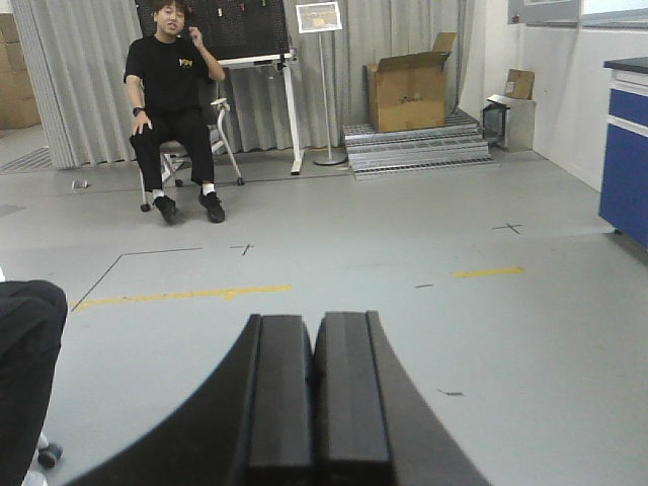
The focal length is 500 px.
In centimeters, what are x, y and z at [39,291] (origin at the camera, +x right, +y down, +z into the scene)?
(-58.4, 15.4, 108.0)

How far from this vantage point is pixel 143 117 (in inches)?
110.32

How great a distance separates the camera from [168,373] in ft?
5.291

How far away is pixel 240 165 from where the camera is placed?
13.157 ft

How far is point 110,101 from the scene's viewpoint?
167.91 inches

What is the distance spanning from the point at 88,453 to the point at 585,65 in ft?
9.788

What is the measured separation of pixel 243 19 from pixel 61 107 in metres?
1.968

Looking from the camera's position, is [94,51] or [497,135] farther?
[94,51]

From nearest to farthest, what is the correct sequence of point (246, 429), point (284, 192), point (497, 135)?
1. point (246, 429)
2. point (284, 192)
3. point (497, 135)

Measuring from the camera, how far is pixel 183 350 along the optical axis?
1717 millimetres

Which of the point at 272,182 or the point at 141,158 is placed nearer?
the point at 141,158

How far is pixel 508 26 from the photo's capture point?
12.598ft

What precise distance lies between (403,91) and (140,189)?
6.621 ft

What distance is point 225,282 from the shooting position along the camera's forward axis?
2.158 meters

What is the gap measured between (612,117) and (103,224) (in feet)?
8.829

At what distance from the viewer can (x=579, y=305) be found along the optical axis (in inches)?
69.29

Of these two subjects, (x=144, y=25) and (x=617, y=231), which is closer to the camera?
(x=617, y=231)

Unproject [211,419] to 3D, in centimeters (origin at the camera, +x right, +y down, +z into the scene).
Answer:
(-1.6, 3.2, 8.0)

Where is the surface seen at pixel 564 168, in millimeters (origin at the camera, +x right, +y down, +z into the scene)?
(1594, -322, 3187)

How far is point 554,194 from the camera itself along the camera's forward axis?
277.4 cm

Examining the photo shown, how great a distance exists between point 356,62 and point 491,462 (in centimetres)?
347.4

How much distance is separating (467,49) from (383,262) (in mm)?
2548

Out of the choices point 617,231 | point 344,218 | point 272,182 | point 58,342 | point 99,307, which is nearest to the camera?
point 58,342
